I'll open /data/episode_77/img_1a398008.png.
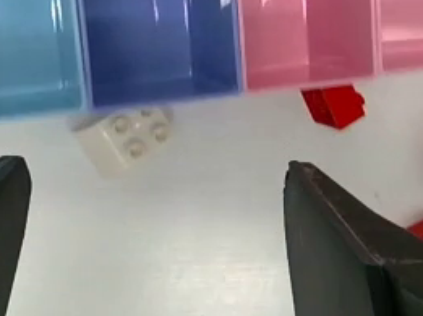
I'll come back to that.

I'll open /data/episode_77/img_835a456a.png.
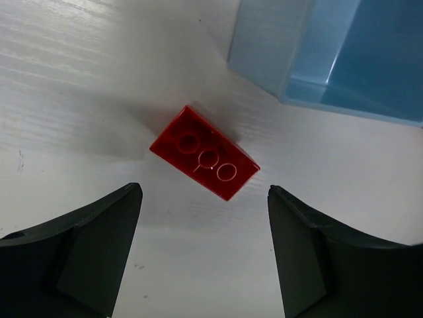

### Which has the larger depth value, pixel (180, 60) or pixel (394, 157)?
pixel (394, 157)

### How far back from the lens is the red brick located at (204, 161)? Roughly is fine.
154 mm

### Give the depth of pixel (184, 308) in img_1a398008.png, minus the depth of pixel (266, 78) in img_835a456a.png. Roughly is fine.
298 mm

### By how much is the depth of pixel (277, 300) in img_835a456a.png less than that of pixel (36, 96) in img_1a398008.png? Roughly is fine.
44 mm

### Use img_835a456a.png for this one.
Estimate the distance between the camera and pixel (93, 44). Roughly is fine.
130 mm

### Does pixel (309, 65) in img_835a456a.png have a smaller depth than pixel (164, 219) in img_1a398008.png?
yes

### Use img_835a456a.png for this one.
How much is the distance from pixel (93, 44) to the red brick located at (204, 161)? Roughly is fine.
84 mm

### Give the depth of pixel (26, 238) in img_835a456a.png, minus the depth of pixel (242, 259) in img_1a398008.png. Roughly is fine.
-333 mm

